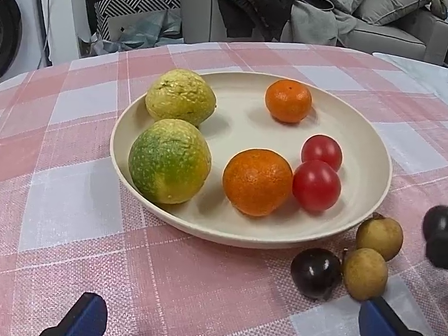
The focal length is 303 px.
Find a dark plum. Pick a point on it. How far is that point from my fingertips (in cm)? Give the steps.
Where the fingertips would meet: pixel (231, 286), depth ~ 13.1 cm
Dark plum: pixel (315, 272), depth ~ 13.7 cm
Ahead = object depth - fingertip depth = 13.7 - 13.1 = 0.6 cm
Right of the fingertips ~ 4.0 cm
Down from the fingertips ~ -0.4 cm
Straight-line distance = sqrt(ahead**2 + right**2 + down**2) = sqrt(0.6**2 + 4.0**2 + (-0.4)**2) = 4.1 cm
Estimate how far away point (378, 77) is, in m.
0.380
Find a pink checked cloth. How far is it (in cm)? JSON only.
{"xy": [44, 215], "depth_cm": 17.3}
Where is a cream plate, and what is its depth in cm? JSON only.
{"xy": [368, 136], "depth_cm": 21.7}
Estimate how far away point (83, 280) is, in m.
0.145
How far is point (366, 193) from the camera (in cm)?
18.7
